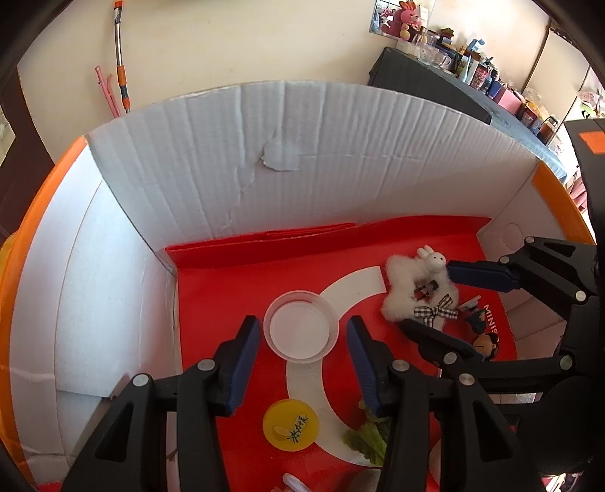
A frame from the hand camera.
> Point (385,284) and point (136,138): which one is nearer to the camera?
Point (136,138)
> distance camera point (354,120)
7.9 cm
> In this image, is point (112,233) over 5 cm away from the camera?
Yes
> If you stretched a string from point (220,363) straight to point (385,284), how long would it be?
11.4 cm
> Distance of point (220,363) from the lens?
7.9 cm
